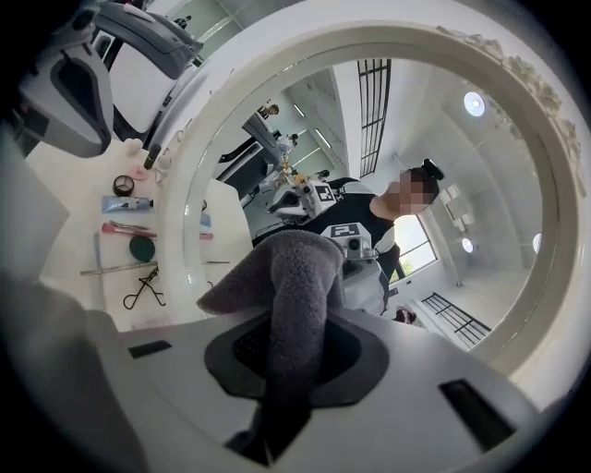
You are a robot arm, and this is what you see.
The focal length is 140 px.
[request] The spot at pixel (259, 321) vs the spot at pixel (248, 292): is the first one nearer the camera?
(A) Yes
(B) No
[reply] (A) Yes
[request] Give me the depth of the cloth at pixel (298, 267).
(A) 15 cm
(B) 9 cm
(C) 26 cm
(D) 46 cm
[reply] (B) 9 cm
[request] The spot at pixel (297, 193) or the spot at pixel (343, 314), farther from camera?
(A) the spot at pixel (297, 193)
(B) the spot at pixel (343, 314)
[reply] (A) the spot at pixel (297, 193)
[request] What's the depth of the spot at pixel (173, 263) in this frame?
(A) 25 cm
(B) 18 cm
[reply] (B) 18 cm
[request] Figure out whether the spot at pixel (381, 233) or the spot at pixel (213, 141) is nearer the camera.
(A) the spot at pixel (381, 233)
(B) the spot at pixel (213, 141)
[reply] (B) the spot at pixel (213, 141)
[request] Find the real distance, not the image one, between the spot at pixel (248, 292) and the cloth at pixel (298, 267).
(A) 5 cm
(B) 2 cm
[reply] (A) 5 cm
